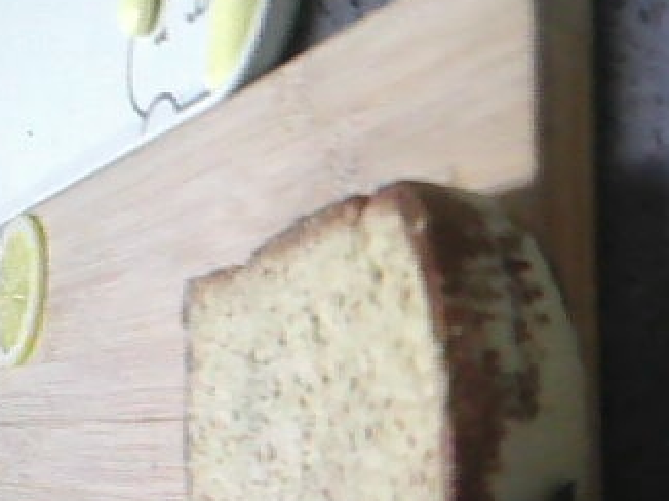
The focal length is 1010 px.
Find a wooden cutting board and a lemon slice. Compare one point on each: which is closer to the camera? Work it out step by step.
Wooden cutting board: pixel (458, 87), depth ≈ 19.9 cm
Lemon slice: pixel (19, 261), depth ≈ 39.1 cm
Depths: 19.9 < 39.1
Closer to the camera: wooden cutting board
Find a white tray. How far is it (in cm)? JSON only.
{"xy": [48, 95], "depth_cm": 43.9}
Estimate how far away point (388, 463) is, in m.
0.122
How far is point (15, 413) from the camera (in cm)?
38.8
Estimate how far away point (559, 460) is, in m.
0.112
